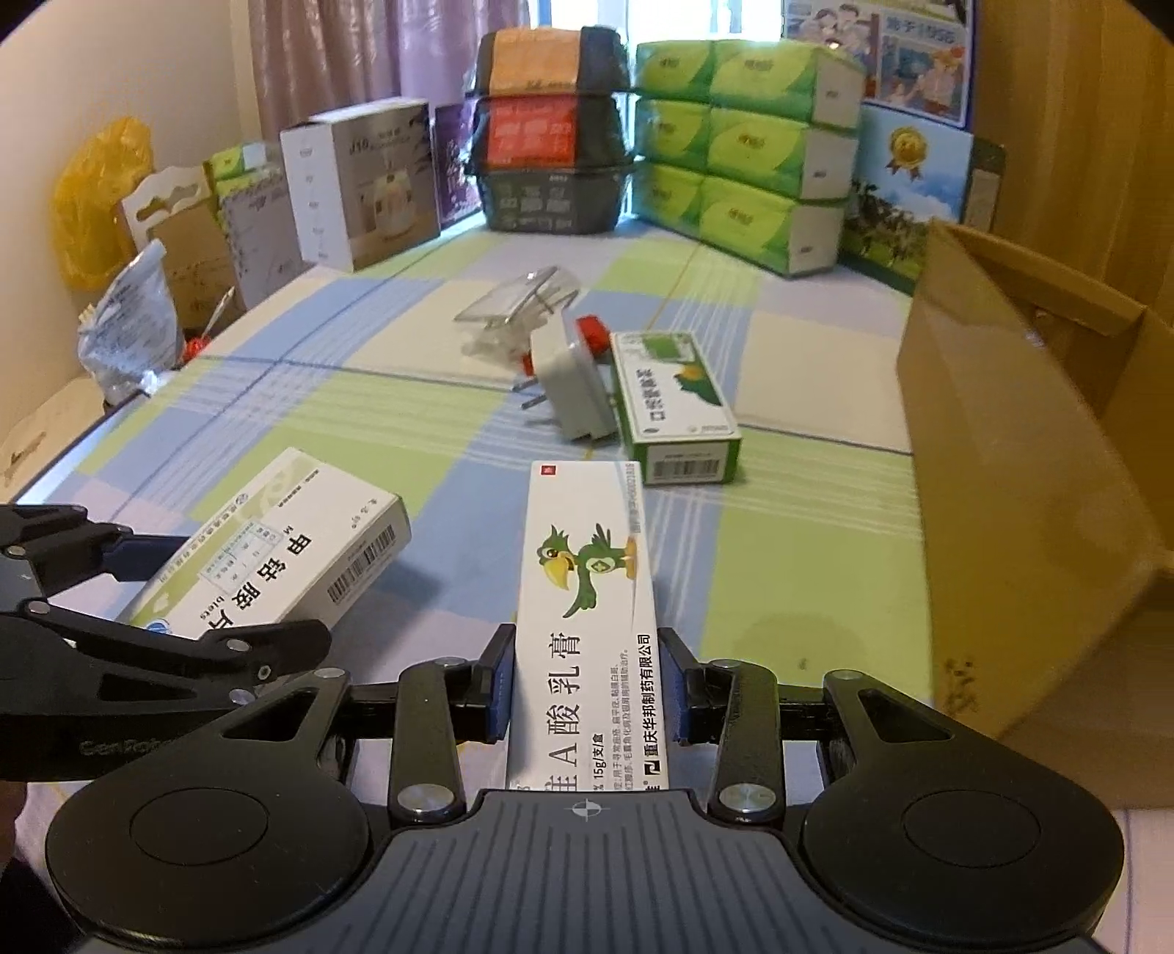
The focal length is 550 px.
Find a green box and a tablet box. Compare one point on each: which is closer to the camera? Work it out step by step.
Green box: pixel (679, 425), depth ≈ 27.2 cm
Tablet box: pixel (303, 538), depth ≈ 18.6 cm
Comparison: 18.6 < 27.2
Answer: tablet box
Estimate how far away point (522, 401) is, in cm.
34.3
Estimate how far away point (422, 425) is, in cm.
32.8
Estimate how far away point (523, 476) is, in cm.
29.2
